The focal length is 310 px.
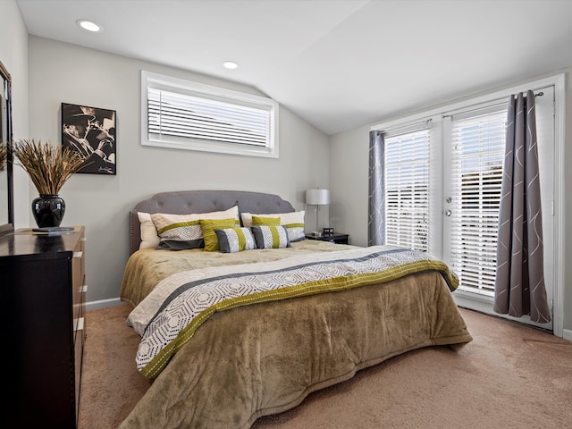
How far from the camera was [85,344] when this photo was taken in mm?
2357

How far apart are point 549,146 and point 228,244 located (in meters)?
2.80

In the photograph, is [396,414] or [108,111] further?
[108,111]

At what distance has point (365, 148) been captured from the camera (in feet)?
13.6

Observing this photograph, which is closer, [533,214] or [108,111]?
[533,214]

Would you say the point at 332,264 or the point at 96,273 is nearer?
the point at 332,264

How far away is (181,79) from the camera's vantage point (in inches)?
139

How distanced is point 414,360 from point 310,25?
2.74 meters

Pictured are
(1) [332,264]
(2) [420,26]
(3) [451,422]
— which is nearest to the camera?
(3) [451,422]

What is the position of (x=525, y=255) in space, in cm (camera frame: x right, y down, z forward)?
(200, 34, 261)

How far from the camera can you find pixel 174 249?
2.88 metres

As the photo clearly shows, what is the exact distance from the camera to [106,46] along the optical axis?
3.04m

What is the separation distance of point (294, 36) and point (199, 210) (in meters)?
2.02

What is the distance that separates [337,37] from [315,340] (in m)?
2.57

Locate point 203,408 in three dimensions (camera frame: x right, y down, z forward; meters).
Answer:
(-0.34, 0.80, 1.29)

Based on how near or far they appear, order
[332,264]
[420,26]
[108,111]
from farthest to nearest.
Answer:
[108,111], [420,26], [332,264]

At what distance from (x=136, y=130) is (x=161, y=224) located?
1101mm

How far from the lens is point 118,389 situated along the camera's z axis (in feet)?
5.86

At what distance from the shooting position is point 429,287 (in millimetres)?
2215

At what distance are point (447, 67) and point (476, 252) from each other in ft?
5.74

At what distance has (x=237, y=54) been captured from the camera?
3176mm

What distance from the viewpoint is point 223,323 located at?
54.7 inches

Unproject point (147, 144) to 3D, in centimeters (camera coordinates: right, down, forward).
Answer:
(-150, -75, 335)
